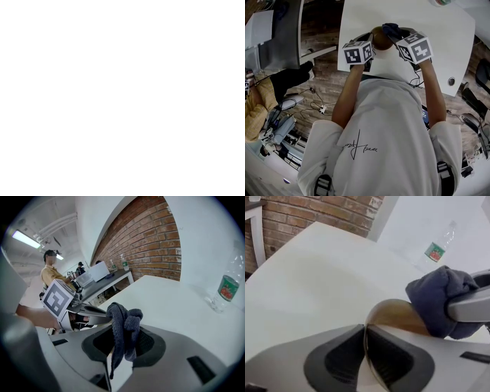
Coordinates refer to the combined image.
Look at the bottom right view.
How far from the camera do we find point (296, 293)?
0.130 metres

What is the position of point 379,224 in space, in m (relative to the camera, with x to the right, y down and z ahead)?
(0.056, -0.299, 0.399)

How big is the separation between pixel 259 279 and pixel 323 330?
116mm

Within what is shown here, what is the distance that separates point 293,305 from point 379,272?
196 millimetres

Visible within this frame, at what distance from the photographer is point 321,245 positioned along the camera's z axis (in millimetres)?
221

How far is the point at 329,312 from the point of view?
0.457 feet

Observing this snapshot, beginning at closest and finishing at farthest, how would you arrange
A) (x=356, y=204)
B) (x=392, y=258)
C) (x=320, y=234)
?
(x=320, y=234) → (x=392, y=258) → (x=356, y=204)

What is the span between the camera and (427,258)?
1.170 feet

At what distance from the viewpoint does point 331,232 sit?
0.287 metres

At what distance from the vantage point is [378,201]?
398 mm

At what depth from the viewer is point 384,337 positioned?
8.6cm

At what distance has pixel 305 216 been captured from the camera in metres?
0.397

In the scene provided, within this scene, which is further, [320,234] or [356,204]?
[356,204]

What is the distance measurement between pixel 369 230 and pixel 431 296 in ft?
1.778

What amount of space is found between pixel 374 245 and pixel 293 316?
35.3cm

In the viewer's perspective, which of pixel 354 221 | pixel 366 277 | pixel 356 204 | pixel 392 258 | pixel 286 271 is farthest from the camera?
pixel 354 221

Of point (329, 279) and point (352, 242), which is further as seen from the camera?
point (352, 242)

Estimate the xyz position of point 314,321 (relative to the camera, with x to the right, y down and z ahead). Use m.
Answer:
(-0.064, 0.035, 0.123)

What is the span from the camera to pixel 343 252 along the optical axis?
0.242 meters

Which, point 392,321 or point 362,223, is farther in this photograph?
point 362,223

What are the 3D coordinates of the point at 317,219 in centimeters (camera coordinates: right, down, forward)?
(-26.0, -37.8, 42.4)

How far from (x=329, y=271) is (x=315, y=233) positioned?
0.528 ft

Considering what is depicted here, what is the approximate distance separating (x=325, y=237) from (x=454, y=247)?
609mm
